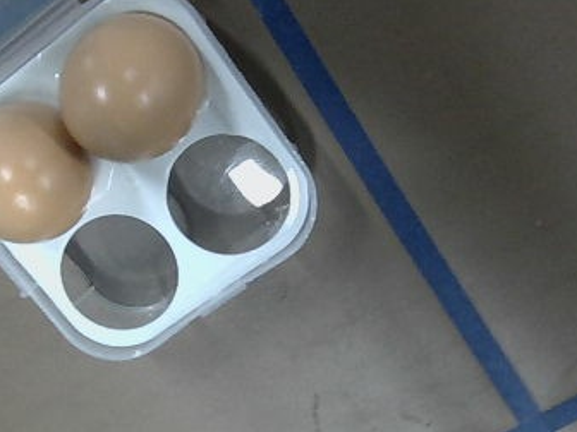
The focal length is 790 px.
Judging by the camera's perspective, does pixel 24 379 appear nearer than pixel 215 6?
No

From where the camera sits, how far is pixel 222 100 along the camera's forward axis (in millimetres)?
249

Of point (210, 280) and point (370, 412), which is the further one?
point (370, 412)

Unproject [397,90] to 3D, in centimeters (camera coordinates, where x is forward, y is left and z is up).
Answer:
(27.9, -3.7, 4.3)

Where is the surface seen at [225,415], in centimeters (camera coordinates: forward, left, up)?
(31.3, 2.5, -8.0)

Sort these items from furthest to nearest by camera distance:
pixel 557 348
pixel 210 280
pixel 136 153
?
1. pixel 557 348
2. pixel 210 280
3. pixel 136 153

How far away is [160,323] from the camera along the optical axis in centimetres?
26.8

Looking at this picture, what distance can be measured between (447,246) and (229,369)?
95 millimetres

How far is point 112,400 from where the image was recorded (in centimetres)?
31.1

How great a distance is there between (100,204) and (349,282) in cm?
9.7

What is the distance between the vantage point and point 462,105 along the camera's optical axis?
28.1 cm

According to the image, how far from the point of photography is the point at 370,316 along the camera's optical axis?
30.2cm

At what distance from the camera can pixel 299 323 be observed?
302 mm

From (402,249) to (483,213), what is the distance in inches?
1.22

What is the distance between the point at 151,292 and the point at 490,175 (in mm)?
127

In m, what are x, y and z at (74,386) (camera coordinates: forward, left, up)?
(0.309, 0.085, -0.068)

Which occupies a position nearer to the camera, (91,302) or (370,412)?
(91,302)

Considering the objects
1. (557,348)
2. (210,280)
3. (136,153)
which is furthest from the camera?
(557,348)

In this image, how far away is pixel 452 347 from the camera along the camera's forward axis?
0.30m

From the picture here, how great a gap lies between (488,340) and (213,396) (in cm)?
10.8

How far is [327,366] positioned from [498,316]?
67 millimetres

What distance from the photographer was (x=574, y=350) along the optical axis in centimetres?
30.5

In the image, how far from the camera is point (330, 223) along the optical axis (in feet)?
0.96
